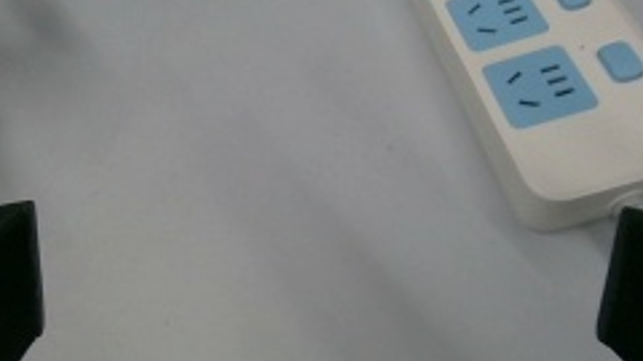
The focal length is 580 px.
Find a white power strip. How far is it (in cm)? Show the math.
Location: (593, 127)
Edge pixels: (468, 111), (640, 29)
Size in pixels = sqrt((640 - 468)**2 + (111 - 29)**2) = 191 px
Physical size ~ 7.5 cm
Depth = focal length * physical size / size in pixels = 580 * 7.5 / 191 = 22.8 cm
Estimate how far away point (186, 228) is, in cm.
27.1
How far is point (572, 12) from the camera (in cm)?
24.6
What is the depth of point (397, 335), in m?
0.224
